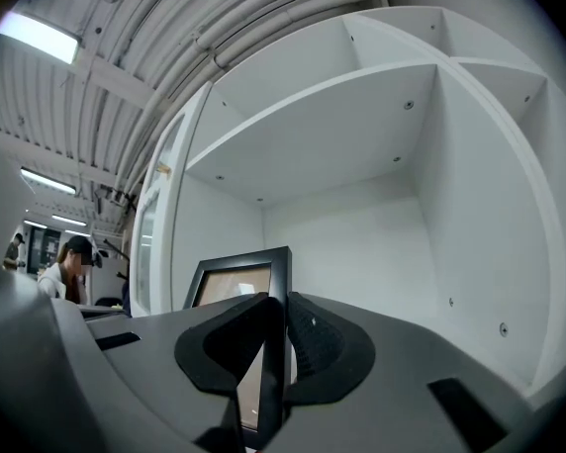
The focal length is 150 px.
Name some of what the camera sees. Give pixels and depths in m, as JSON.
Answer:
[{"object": "tan panel", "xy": [236, 279], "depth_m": 0.137}]

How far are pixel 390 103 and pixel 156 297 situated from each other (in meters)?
0.40

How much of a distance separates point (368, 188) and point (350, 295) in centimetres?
23.3

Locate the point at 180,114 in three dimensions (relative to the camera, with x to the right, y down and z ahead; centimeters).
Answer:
(-30.9, -34.1, 33.3)

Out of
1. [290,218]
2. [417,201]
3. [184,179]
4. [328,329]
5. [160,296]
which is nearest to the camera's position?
[328,329]

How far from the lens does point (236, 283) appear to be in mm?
135

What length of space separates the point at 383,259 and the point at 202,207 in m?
0.36

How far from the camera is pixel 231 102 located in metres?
0.36

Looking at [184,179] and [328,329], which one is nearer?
[328,329]

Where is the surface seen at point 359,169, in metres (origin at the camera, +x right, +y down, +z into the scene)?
(0.151, -0.111, 0.267)

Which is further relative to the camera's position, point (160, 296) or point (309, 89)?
point (160, 296)

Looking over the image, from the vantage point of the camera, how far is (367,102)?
0.13 m

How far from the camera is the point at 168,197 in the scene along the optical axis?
196mm

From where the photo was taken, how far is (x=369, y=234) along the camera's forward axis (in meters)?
0.29

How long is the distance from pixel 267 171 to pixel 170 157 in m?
0.20

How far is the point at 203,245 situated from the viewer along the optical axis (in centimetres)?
23.8

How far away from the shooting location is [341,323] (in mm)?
63

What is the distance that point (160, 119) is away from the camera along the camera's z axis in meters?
0.91
